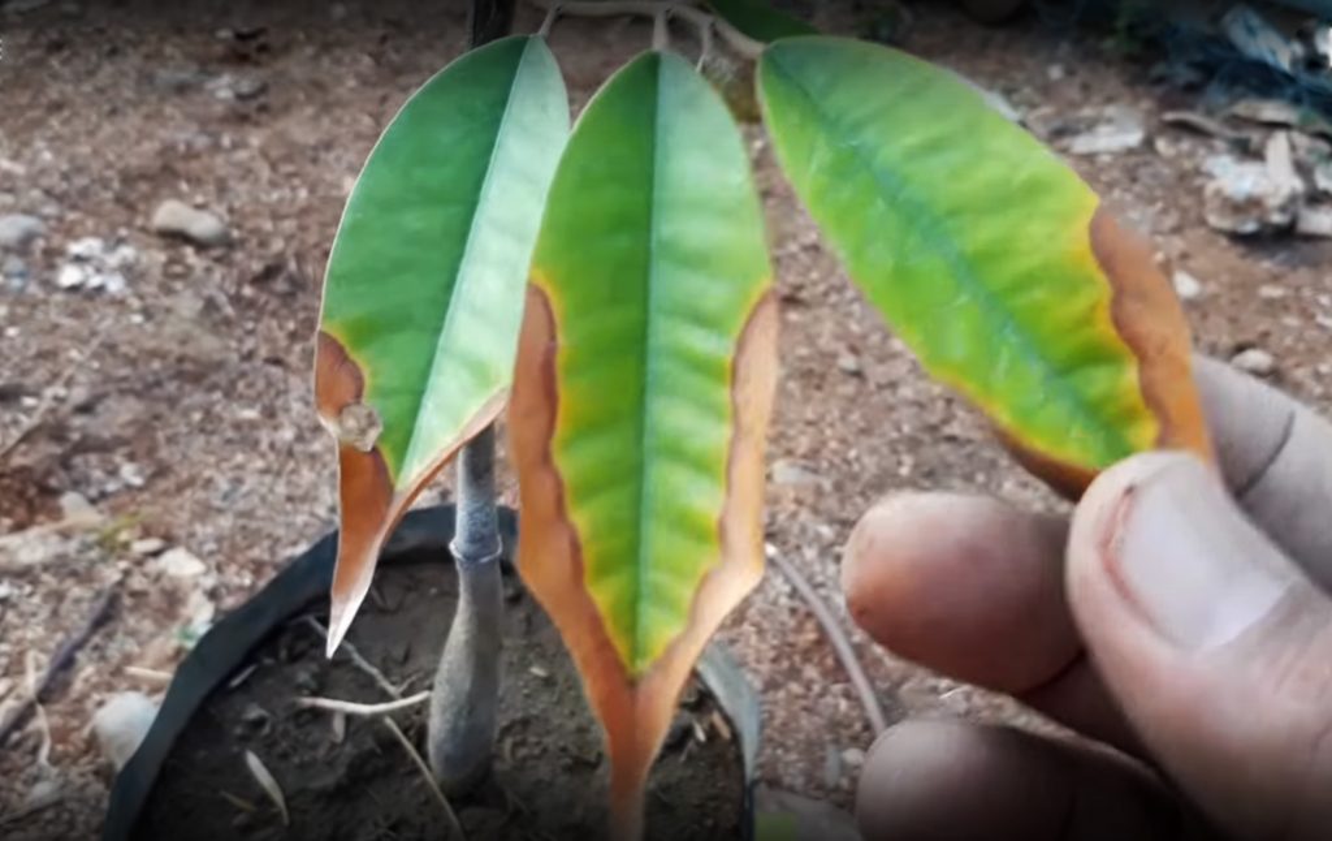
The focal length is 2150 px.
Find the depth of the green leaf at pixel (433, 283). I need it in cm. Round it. 31cm
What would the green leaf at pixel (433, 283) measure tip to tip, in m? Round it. 0.09m
